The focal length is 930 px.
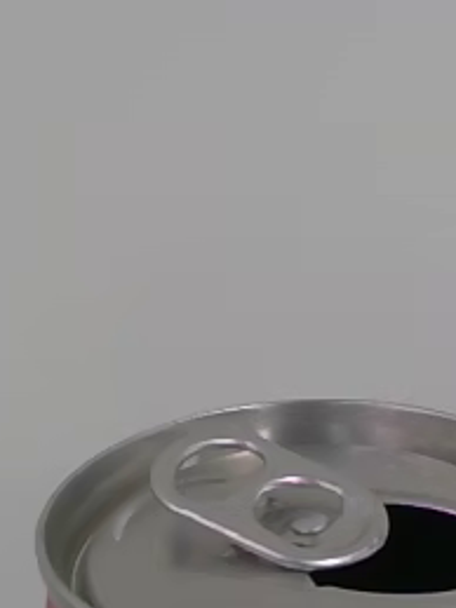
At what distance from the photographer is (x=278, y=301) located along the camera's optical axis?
32.0 cm

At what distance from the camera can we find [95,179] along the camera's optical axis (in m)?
0.318

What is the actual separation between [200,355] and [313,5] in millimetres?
122

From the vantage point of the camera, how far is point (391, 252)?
322 millimetres

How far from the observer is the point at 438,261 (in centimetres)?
32.5

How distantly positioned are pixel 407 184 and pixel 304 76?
5.0cm

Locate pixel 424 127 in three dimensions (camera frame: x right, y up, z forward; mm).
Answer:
(68, 60, 321)

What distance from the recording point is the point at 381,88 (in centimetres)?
32.0

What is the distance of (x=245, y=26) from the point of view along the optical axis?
320 millimetres

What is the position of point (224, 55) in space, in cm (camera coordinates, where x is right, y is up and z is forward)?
(0.0, 8.1, 32.0)

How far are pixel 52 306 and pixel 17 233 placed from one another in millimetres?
26

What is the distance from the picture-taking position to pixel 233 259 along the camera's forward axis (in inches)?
12.57

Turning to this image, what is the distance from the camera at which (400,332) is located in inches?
12.77

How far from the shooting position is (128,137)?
320mm

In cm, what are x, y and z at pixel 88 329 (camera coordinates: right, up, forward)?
(-4.6, -0.9, 31.7)

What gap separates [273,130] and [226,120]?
0.016 meters
